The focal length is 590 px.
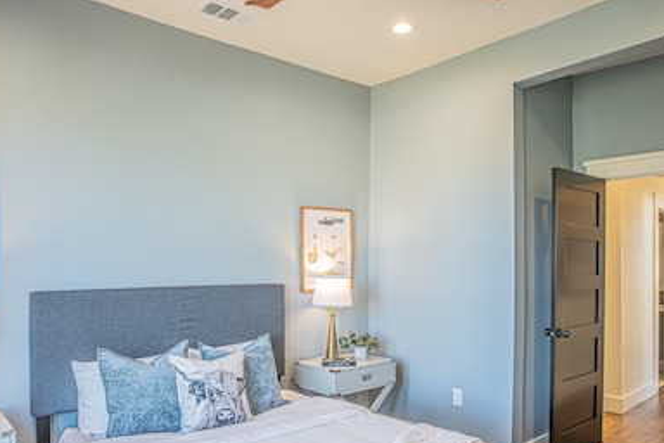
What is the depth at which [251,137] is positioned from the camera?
4.20 meters

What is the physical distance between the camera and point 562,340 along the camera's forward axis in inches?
156

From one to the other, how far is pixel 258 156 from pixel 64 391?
199 cm

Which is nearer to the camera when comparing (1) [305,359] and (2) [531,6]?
(2) [531,6]

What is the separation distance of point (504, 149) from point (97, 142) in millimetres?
2595

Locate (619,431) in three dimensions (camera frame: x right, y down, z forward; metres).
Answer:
(2.38, 1.74, 4.68)

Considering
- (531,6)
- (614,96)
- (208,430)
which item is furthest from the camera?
(614,96)

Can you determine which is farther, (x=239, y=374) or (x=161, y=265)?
(x=161, y=265)

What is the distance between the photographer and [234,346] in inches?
141

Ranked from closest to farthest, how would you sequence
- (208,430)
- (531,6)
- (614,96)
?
(208,430)
(531,6)
(614,96)

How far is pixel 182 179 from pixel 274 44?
1.14 m

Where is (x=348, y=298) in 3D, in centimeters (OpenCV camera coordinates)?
(12, 56, 419)

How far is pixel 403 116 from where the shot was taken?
4731 millimetres

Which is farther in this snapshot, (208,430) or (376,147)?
(376,147)

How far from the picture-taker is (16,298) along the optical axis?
3.14 m

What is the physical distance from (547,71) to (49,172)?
304cm

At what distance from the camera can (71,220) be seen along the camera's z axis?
337 centimetres

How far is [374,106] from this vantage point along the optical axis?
4.99m

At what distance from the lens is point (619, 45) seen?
3415 mm

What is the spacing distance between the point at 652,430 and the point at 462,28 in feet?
11.7

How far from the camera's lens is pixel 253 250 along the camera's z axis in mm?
4159

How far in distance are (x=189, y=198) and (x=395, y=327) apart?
1.94 m

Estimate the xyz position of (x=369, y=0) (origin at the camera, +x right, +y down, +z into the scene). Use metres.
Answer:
(0.22, -1.27, 3.51)
